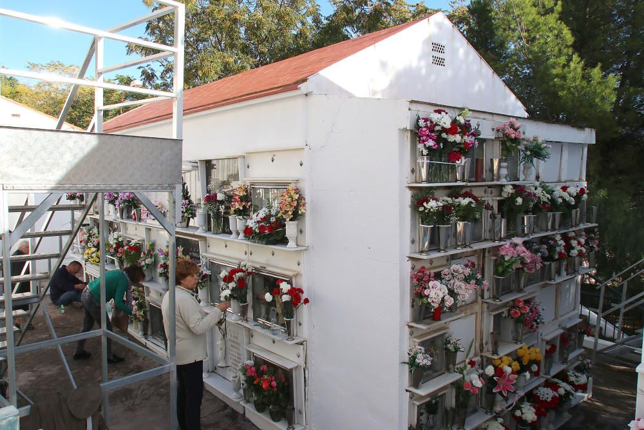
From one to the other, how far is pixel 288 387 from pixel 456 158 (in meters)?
3.26

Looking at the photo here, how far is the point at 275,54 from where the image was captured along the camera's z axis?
19.0 meters

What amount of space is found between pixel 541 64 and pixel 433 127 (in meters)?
7.13

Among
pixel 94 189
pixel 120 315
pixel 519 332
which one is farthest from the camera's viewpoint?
pixel 120 315

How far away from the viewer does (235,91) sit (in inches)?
268

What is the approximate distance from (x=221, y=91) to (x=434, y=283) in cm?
552

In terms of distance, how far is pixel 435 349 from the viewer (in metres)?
4.75

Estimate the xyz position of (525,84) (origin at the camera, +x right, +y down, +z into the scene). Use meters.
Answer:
(4.75, -3.06, 10.63)

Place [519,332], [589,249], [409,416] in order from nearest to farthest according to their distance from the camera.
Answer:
[409,416] → [519,332] → [589,249]

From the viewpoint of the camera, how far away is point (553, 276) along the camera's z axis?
597 centimetres

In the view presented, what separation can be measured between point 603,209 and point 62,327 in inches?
464

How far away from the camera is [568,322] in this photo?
671 cm

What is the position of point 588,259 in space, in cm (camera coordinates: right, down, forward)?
(415, 69, 709)

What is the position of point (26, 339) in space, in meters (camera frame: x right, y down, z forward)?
(-5.92, 2.49, 9.09)

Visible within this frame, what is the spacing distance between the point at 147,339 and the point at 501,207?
6.44 metres

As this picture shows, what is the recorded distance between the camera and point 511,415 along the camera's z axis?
18.8 ft

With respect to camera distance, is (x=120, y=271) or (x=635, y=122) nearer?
(x=120, y=271)

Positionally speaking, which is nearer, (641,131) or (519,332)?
(519,332)

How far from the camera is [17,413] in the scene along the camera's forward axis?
3.13 m

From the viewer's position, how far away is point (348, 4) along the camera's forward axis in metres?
19.0

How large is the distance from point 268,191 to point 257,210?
0.34 metres

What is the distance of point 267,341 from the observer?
577cm

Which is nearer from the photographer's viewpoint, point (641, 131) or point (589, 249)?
point (589, 249)
